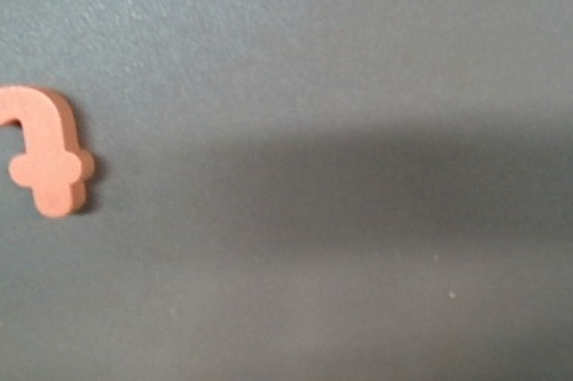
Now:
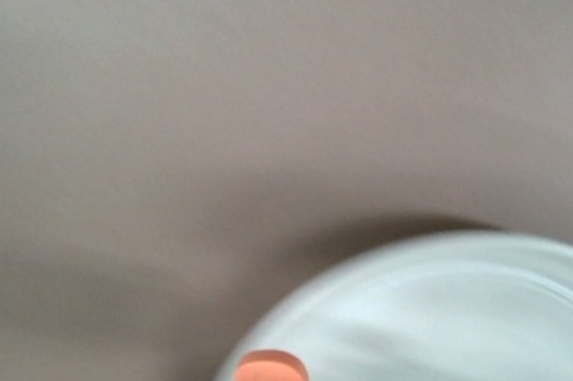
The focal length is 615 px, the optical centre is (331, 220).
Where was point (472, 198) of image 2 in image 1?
out of view
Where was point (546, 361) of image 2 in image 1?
out of view
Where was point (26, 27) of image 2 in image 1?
out of view
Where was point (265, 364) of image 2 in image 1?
moved
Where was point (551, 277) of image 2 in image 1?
out of view
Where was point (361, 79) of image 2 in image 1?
out of view
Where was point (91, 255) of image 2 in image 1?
out of view
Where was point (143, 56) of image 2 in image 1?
out of view
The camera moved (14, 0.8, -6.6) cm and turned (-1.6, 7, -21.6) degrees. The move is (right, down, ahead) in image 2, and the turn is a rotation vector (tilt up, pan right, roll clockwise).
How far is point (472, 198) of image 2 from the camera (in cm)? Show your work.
Match in image 1: out of view, so can't triangulate
Depth by eye ~ 22.6 cm
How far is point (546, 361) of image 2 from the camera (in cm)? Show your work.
Match in image 1: out of view, so can't triangulate
Depth by eye ~ 23.6 cm
